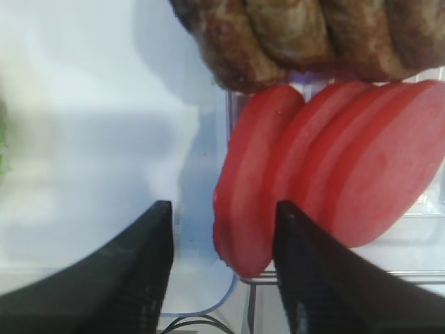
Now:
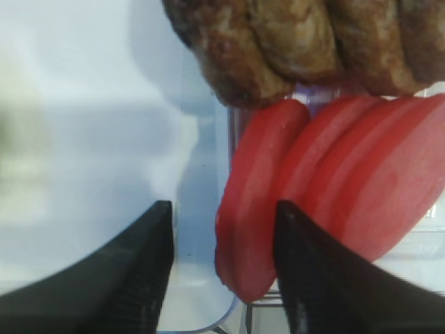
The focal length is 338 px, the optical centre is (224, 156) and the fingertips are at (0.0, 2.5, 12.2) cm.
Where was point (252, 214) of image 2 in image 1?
[248, 193]
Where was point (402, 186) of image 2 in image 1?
[392, 169]
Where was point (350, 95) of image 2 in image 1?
[342, 81]
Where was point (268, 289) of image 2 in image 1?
[265, 268]
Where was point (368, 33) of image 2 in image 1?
[357, 19]
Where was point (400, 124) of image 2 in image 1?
[388, 108]
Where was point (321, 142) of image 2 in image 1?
[313, 124]
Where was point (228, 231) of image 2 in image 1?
[225, 207]
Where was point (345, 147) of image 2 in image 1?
[336, 130]
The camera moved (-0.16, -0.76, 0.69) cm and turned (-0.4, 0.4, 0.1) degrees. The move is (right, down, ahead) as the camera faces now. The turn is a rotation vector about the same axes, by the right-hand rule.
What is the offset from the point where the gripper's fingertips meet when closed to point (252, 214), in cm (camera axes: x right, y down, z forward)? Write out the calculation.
Same point in image 1: (248, 193)
Lens distortion: small
Without the rotation = (248, 193) rotated by (0.4, -0.4, -0.1) degrees = (246, 191)
Disparity in y = 191 - 214 = -23 px
Pixels from centre = 191 - 156 = 35 px
Depth = (focal length * move down - pixels from centre * move ahead) / disparity = (338 * (-0.76) - 35 * 0.69) / (-23) = (-256.88 - 24.15) / (-23) = -281.03 / (-23) = 12.2 cm
Right of the camera = (x - centre x) * depth / focal length = (252 - 224) * 12.2 / 338 = 1.0 cm
Down from the camera = (y - centre y) * depth / focal length = (214 - 156) * 12.2 / 338 = 2.1 cm
From the fingertips = (right, down, depth) - fingertips = (1.0, 2.1, 12.2) - (0.0, 2.5, 12.2) = (1.0, -0.4, 0.0) cm
If I closed now, would that point be between the fingertips? yes
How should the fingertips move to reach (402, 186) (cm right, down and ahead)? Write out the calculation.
Same point in image 1: (392, 169)
Lens distortion: small
Without the rotation = (392, 169) rotated by (0.4, -0.4, -0.1) degrees = (389, 166)
Disparity in y = 166 - 186 = -20 px
Pixels from centre = 166 - 156 = 10 px
Depth = (focal length * move down - pixels from centre * move ahead) / disparity = (338 * (-0.76) - 10 * 0.69) / (-20) = (-256.88 - 6.9) / (-20) = -263.78 / (-20) = 13.2 cm
Right of the camera = (x - centre x) * depth / focal length = (402 - 224) * 13.2 / 338 = 7.0 cm
Down from the camera = (y - centre y) * depth / focal length = (186 - 156) * 13.2 / 338 = 1.2 cm
From the fingertips = (right, down, depth) - fingertips = (7.0, 1.2, 13.2) - (0.0, 2.5, 12.2) = (7.0, -1.3, 1.0) cm
If I closed now, would that point be between the fingertips? no
